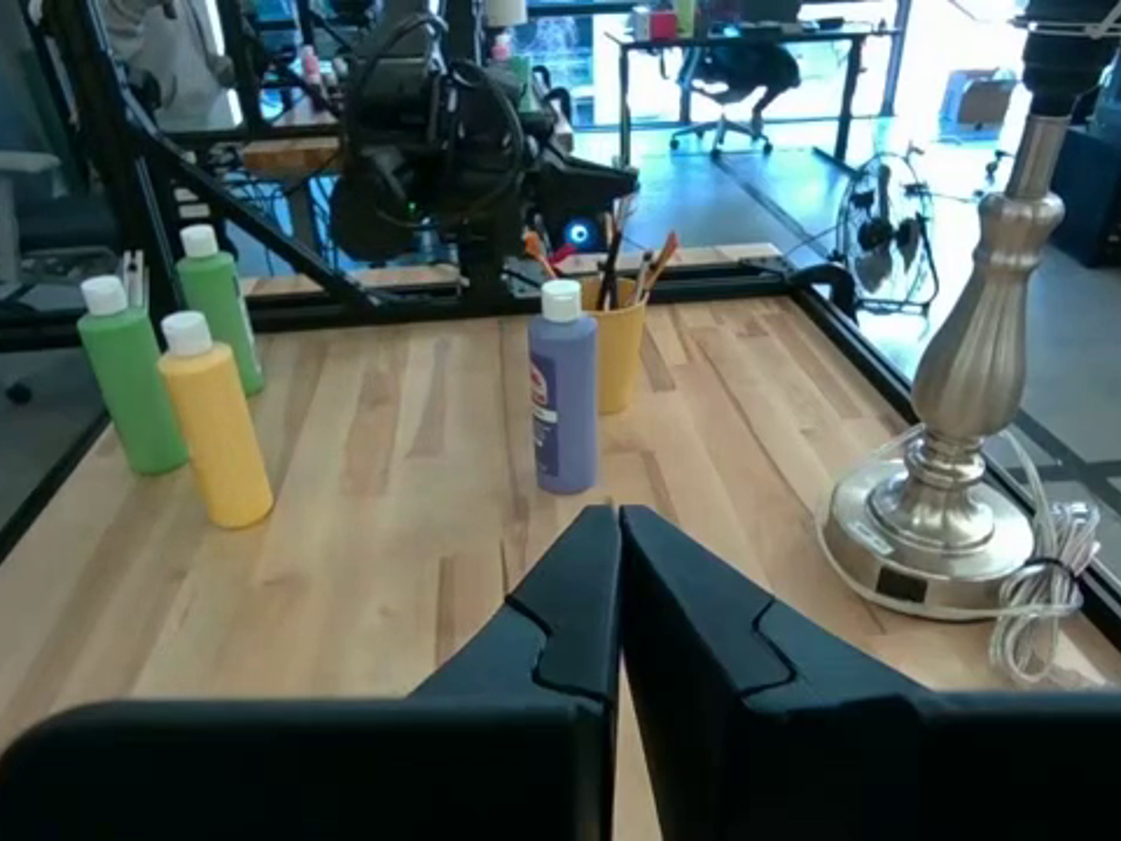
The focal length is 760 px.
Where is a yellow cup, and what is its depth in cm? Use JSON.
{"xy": [622, 323], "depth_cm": 64.1}
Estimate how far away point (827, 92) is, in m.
4.367
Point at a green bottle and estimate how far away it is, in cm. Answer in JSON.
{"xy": [120, 339], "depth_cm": 57.0}
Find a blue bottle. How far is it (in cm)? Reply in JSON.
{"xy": [559, 330], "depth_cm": 52.8}
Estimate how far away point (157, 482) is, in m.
0.625
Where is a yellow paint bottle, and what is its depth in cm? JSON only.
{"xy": [197, 365], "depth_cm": 50.2}
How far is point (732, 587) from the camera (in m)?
0.078
